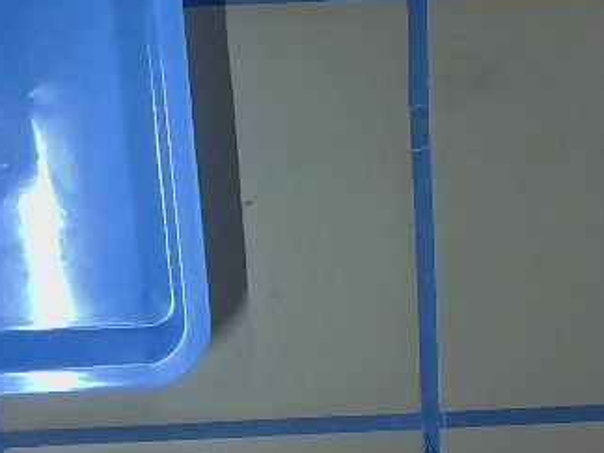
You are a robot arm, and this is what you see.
- What is the distance between the camera and pixel (x=444, y=375)?
- Approx. 0.487 m
- Pixel (x=96, y=317) and pixel (x=558, y=384): distance?
- Approx. 0.259 m
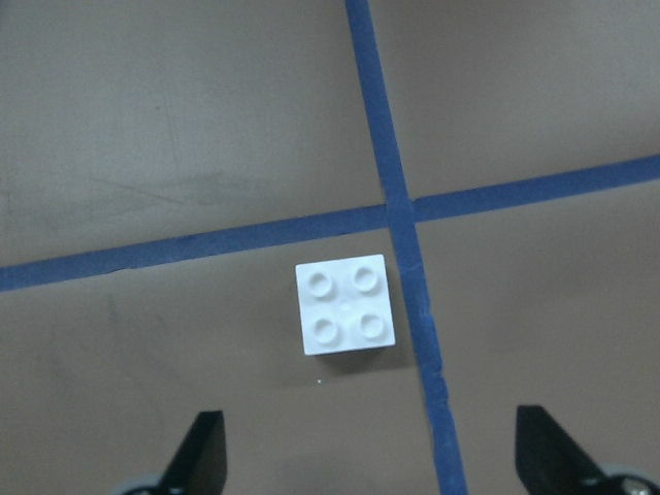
- What is the distance between the camera and pixel (x=296, y=84)?
- Approx. 0.202 m
- Pixel (x=19, y=184) and pixel (x=30, y=44): distance?
- Approx. 0.065 m
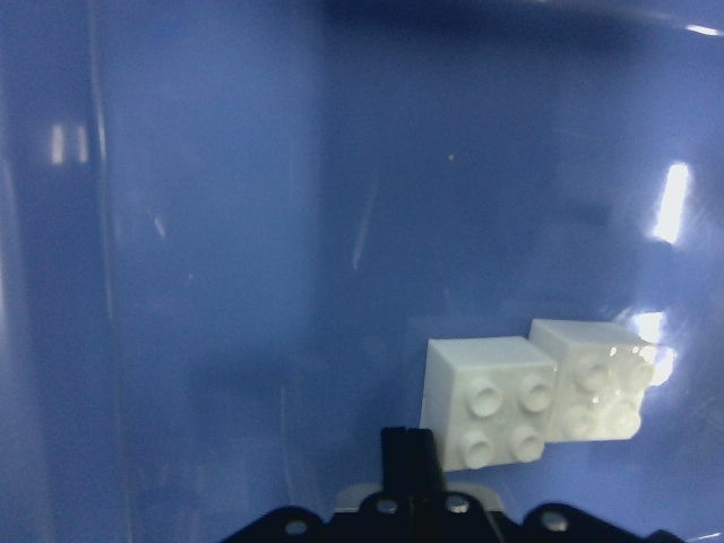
- What is the distance between the camera and pixel (x=158, y=433)?
- Approx. 0.145 m
- Pixel (x=189, y=201) and pixel (x=94, y=354): distance?
- Approx. 0.046 m
